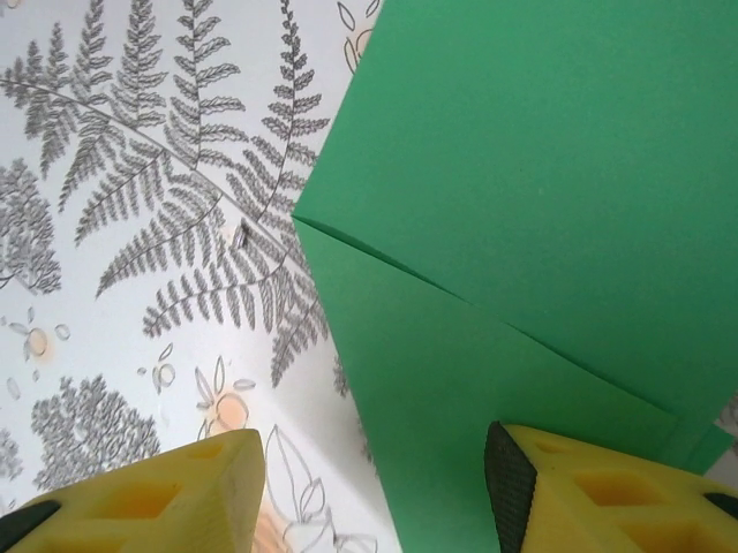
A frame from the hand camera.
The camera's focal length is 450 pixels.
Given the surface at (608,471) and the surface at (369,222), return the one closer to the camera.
Between the surface at (608,471) and the surface at (369,222), the one that comes first in depth is the surface at (608,471).
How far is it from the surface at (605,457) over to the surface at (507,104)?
The straight-line distance between the surface at (605,457) and the surface at (507,104) is 6.7 centimetres.
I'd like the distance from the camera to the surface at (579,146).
In this image, the depth of the surface at (579,146) is roughly 8.5 centimetres.
